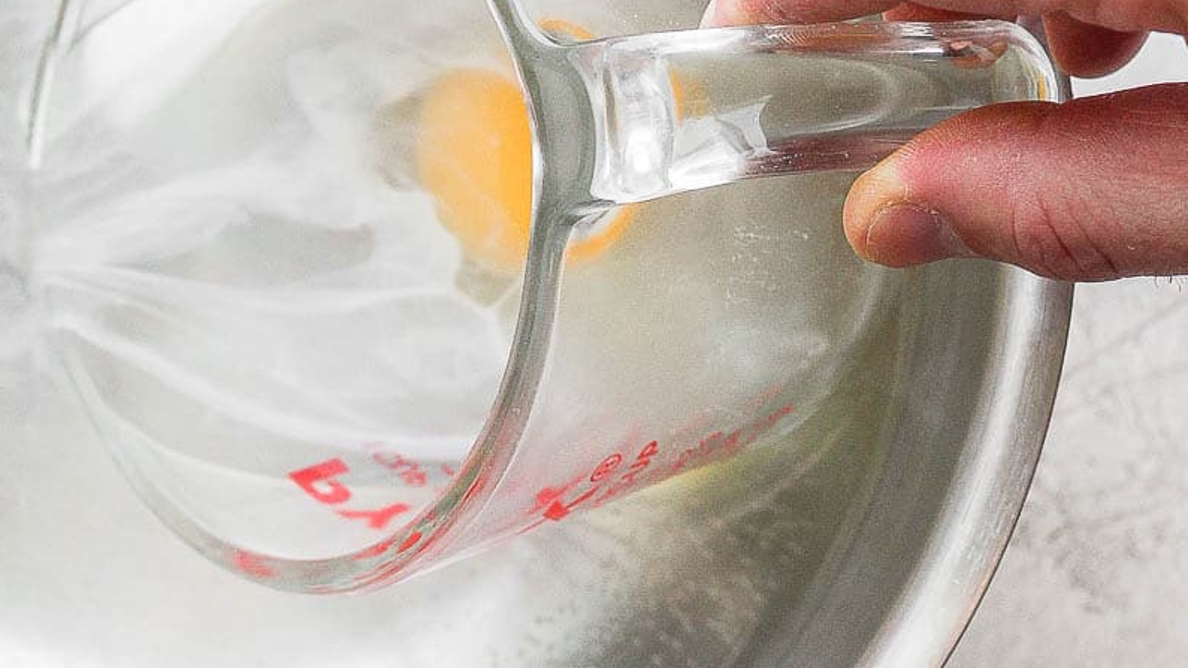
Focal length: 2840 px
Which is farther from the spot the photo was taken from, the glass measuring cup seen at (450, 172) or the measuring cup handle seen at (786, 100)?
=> The glass measuring cup.
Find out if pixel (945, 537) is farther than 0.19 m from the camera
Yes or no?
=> Yes.
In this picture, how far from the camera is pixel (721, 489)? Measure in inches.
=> 13.1 in.
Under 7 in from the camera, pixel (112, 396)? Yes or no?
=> No.
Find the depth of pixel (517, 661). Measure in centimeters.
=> 34.2 cm.
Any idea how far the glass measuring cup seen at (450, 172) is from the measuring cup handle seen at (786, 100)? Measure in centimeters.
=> 7.2 cm.
